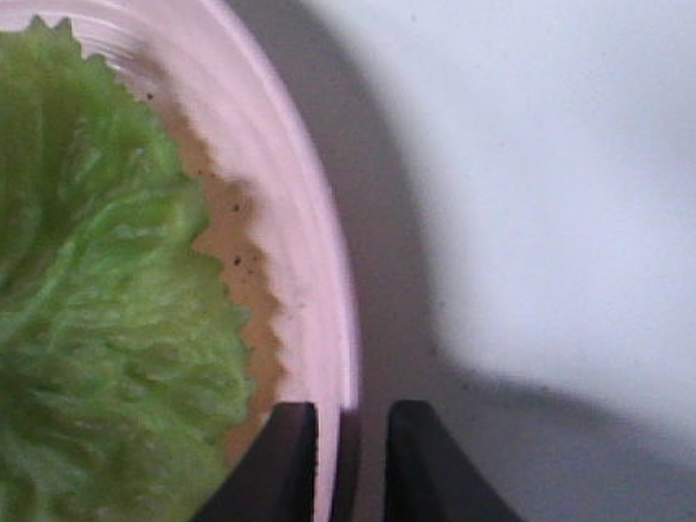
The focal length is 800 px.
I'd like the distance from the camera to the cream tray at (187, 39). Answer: About 16.8 centimetres
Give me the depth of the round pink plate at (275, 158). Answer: About 15.9 centimetres
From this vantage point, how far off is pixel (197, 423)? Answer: About 15.3 centimetres
